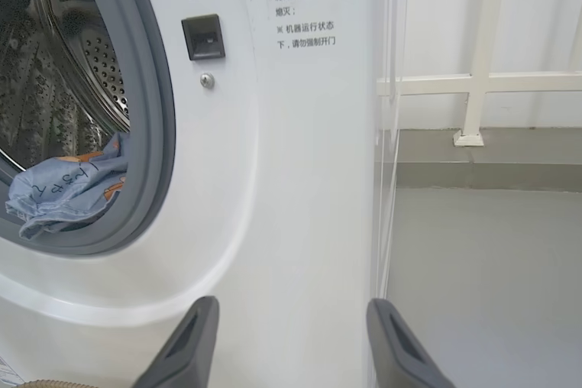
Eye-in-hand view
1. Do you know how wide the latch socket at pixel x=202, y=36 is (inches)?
About 0.8 inches.
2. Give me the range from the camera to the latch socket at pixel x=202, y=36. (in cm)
About 20.3 centimeters.
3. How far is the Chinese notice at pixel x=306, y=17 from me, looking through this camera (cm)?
About 16.8 centimeters.
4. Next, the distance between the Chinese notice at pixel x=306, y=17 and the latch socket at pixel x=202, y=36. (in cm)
About 6.7 centimeters.
